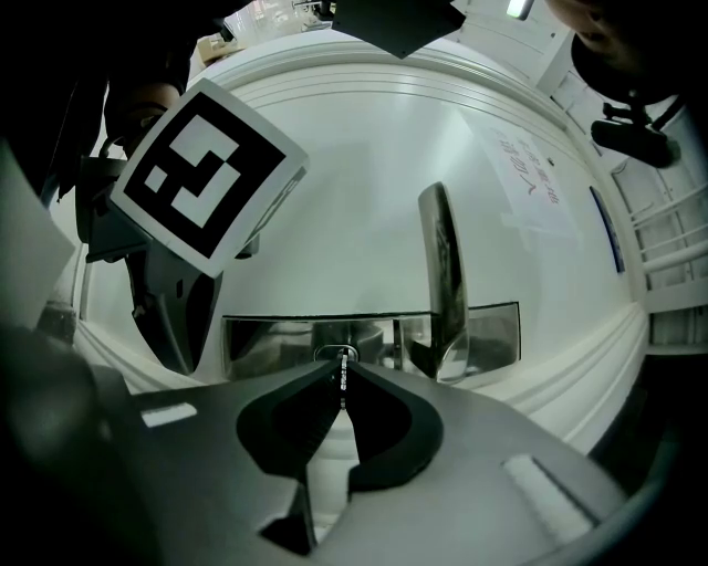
Quick sanity check: point (353, 272) more than 0.4 meters out from the camera?
Answer:
no
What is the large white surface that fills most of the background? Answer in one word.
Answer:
Door
Which of point (322, 171) and the point at (331, 353) is at the front, depth-wise?
Answer:
the point at (331, 353)
Next, the distance between point (322, 171) and point (257, 263).
Answer:
about 0.138 meters
depth check: point (371, 143) beyond the lever handle at (443, 281)?
Answer:
yes
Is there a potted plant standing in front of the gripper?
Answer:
No, there is no potted plant in front of the gripper.
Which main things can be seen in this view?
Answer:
A white door with a metal handle and plate, a paper sign with red writing, a black-and-white square marker, and the dark jaws of a gripper are in view.
